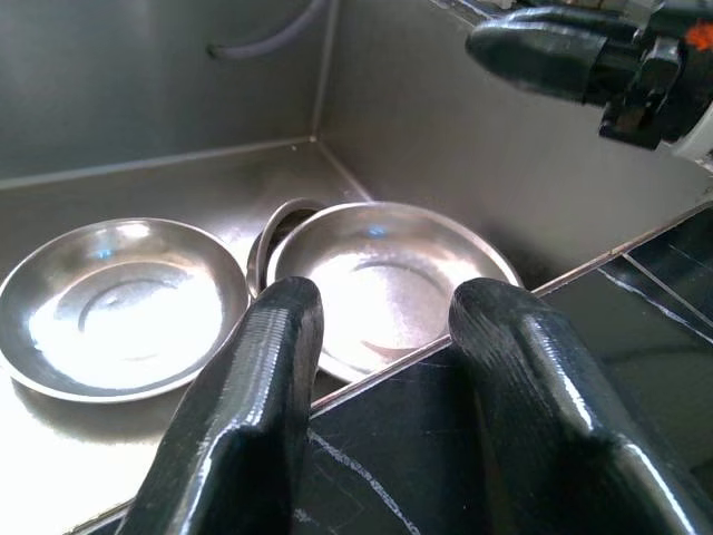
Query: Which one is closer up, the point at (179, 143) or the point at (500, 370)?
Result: The point at (500, 370) sits closer.
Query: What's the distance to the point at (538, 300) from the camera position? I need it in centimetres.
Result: The point at (538, 300) sits about 7.8 centimetres away.
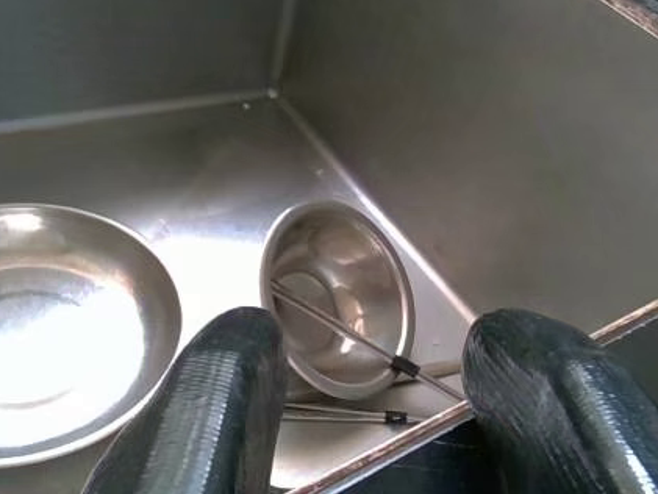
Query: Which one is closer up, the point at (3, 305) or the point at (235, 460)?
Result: The point at (235, 460) sits closer.
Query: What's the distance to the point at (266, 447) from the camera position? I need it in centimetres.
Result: The point at (266, 447) sits about 7.6 centimetres away.
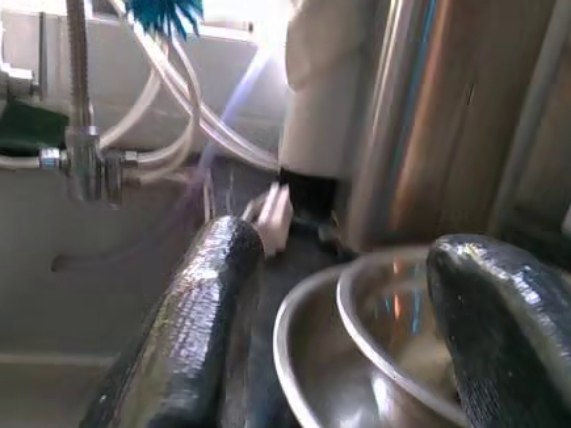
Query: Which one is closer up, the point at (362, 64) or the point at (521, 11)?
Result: The point at (521, 11) sits closer.
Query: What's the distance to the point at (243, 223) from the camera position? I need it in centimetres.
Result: The point at (243, 223) sits about 9.2 centimetres away.
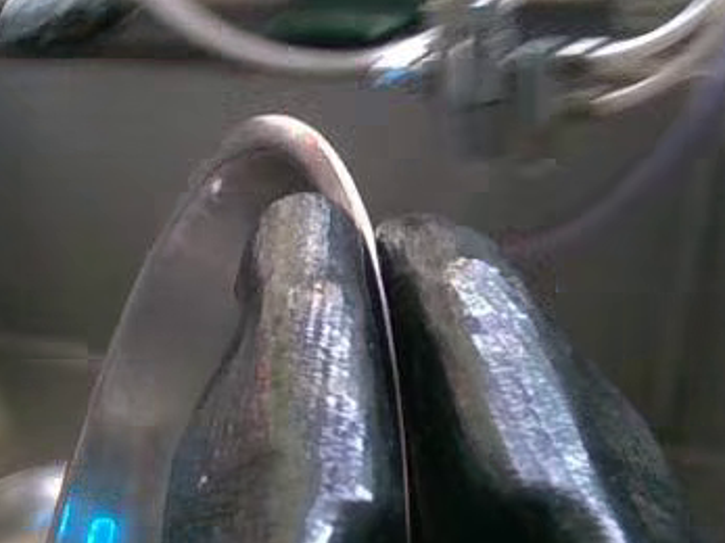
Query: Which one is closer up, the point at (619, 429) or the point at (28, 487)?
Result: The point at (619, 429) sits closer.
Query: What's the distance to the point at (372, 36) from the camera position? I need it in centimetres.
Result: The point at (372, 36) sits about 38.6 centimetres away.
